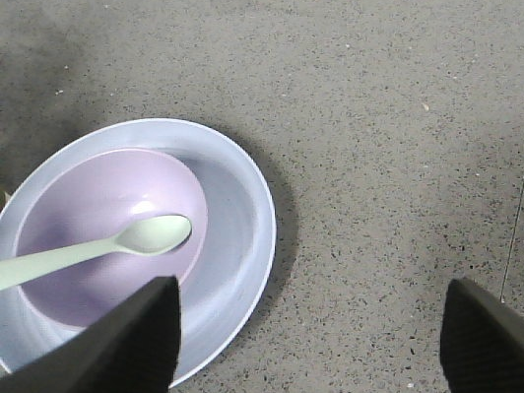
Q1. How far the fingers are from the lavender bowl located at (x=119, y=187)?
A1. 31.3 cm

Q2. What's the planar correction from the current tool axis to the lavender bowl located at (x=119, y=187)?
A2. left: 15.3 cm, down: 6.6 cm

